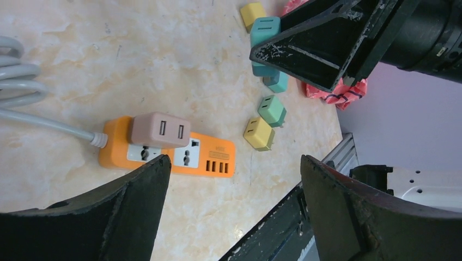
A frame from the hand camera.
TCP to the tan plug seen at (159, 129) along tool axis = 0.043m.
the tan plug seen at (159, 129) horizontal side vs hand = Left.
